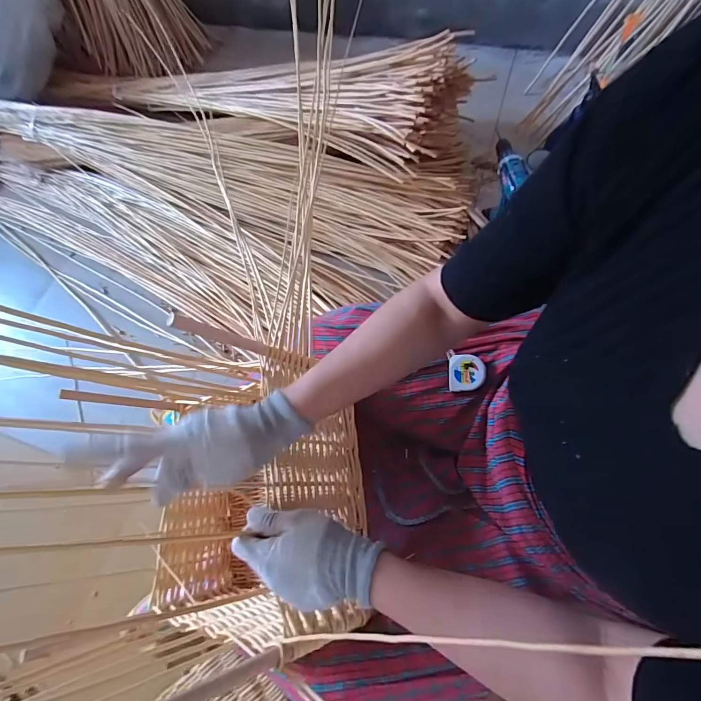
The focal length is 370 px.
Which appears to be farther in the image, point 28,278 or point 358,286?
point 28,278

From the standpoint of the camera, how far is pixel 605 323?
229mm

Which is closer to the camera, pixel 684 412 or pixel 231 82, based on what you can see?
pixel 684 412

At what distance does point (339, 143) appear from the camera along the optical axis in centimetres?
103.0

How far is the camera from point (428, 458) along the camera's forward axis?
0.61m

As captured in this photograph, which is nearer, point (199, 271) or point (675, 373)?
point (675, 373)

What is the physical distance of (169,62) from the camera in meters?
1.33

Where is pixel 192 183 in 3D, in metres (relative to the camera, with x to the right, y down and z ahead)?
(-0.459, -0.485, 1.086)

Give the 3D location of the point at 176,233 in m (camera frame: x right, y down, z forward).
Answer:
(-0.528, -0.354, 1.135)

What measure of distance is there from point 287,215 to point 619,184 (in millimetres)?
949

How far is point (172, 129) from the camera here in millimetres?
1098

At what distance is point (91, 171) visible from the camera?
1.19m

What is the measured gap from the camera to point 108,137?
1120mm

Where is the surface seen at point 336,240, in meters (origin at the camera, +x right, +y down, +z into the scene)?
(-0.039, -0.302, 1.021)

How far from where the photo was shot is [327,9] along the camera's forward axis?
1.38 metres

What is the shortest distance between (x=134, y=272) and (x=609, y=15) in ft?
4.85

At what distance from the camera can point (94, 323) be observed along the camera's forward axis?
1.10 meters

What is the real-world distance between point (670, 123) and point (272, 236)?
996 millimetres

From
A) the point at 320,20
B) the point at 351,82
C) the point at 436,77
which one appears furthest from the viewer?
the point at 320,20

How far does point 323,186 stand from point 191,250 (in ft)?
1.45

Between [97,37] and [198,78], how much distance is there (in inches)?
23.07

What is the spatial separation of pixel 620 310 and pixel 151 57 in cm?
171.6

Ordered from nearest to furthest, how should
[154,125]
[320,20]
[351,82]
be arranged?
[351,82] < [154,125] < [320,20]
